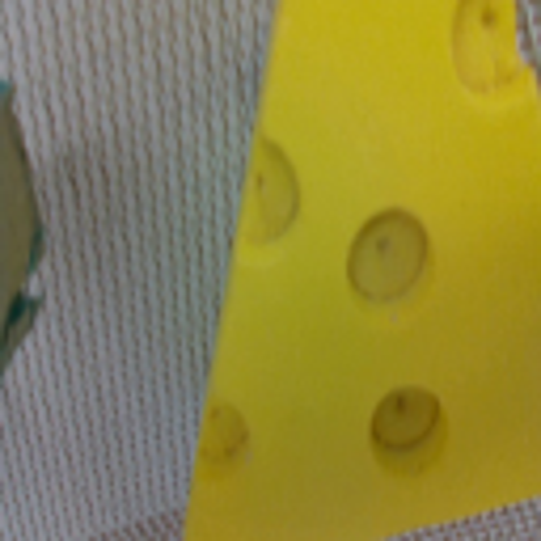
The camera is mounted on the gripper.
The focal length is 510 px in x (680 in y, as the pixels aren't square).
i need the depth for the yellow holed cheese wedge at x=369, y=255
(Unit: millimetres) Looks like 55 mm.
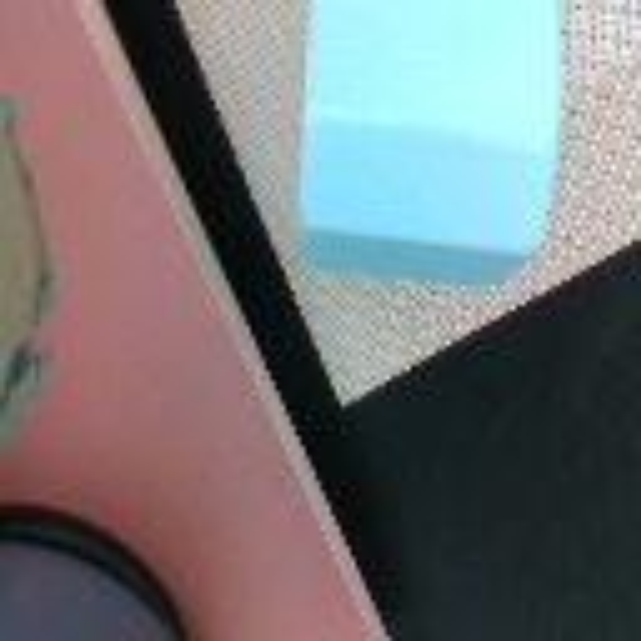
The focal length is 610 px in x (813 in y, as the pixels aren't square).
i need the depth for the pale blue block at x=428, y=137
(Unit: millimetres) Looks like 109 mm.
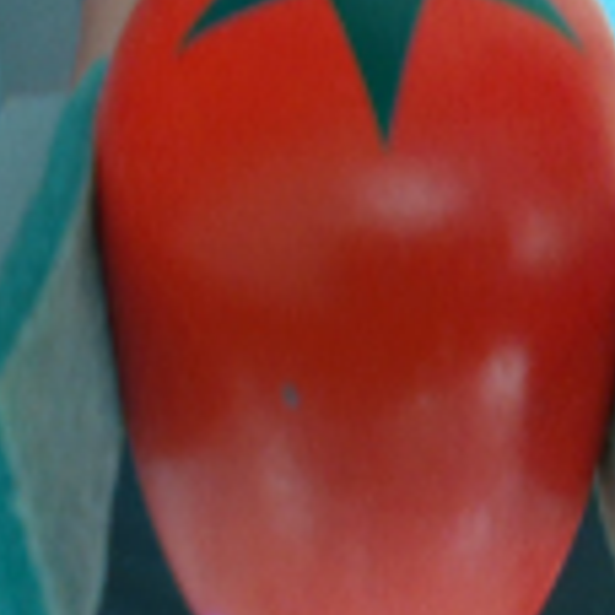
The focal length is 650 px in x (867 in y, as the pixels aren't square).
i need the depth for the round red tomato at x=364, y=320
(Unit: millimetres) Looks like 52 mm.
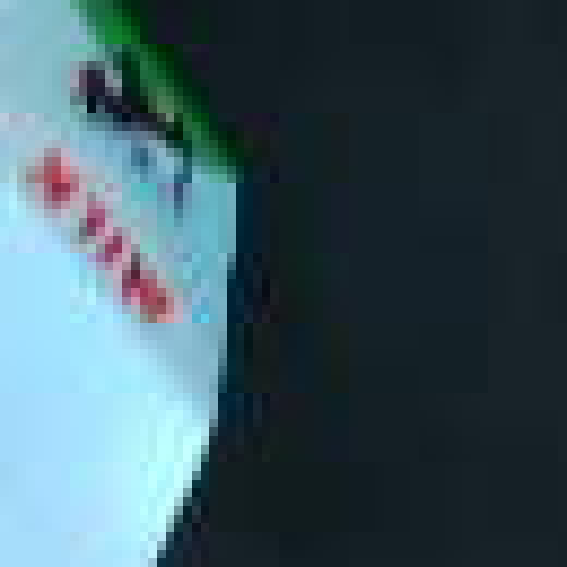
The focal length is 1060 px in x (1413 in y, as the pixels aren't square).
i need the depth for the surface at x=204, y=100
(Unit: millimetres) Looks like 179 mm.
